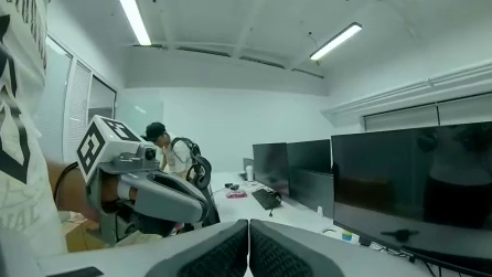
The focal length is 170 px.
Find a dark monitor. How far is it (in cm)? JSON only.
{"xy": [269, 156], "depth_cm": 129.3}
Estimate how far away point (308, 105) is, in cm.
423.8
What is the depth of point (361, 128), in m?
3.647
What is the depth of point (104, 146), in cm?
15.7
